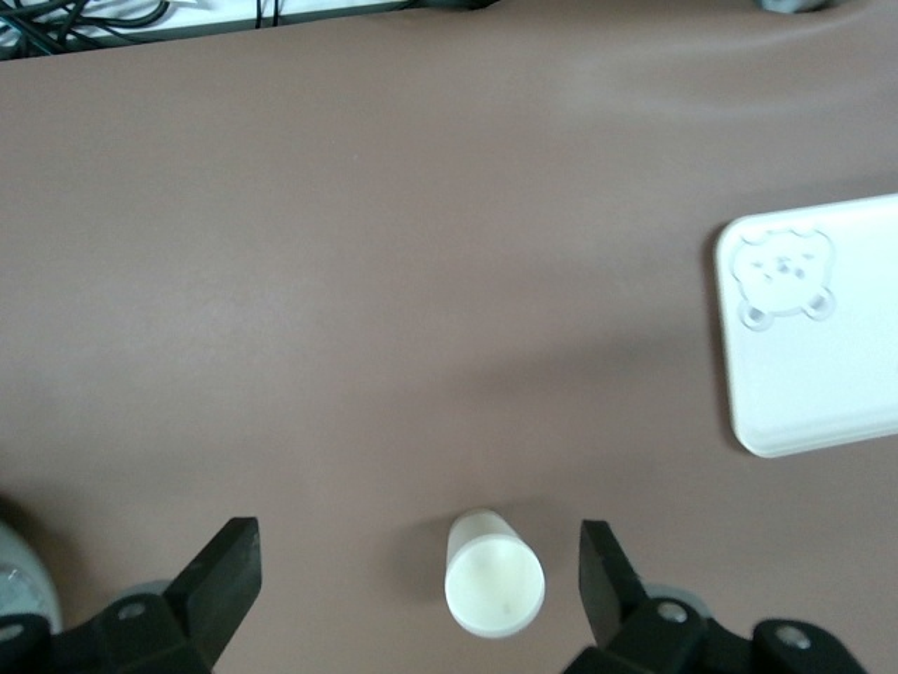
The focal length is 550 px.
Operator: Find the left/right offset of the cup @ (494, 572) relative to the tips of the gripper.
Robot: Approximately 1.6 inches right.
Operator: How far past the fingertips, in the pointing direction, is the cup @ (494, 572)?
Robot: The cup @ (494, 572): 9.5 inches.
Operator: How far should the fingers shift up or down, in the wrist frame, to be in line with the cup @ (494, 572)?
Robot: Moving 5.3 inches down aligns it.
